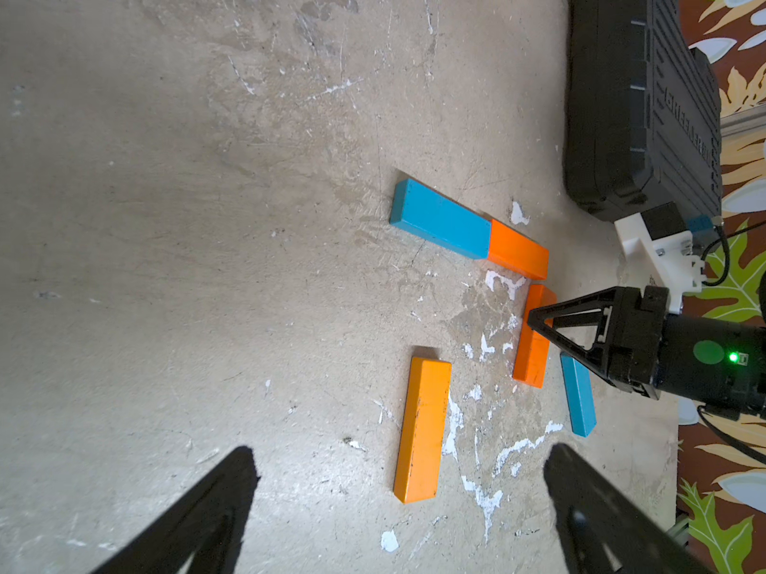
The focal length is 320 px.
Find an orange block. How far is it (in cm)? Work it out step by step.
Location: (429, 373)
Edge pixels: (402, 429), (443, 434)
Apparent span = √((443 − 402)² + (434 − 429)²) = 41 px
Real span ≈ 3.0 cm
Distance from the camera = focal length × real span ÷ apparent span = 320 × 3.0 ÷ 41 = 23.4 cm
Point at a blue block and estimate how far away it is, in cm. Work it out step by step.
Location: (426, 214)
Edge pixels: (432, 242), (451, 200)
Apparent span = √((451 − 432)² + (242 − 200)²) = 46 px
Real span ≈ 3.3 cm
Distance from the camera = focal length × real span ÷ apparent span = 320 × 3.3 ÷ 46 = 23.0 cm
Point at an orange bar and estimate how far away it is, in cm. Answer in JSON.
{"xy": [535, 343], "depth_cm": 30.3}
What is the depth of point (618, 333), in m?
0.240
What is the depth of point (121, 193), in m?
0.141
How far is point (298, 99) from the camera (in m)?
0.189
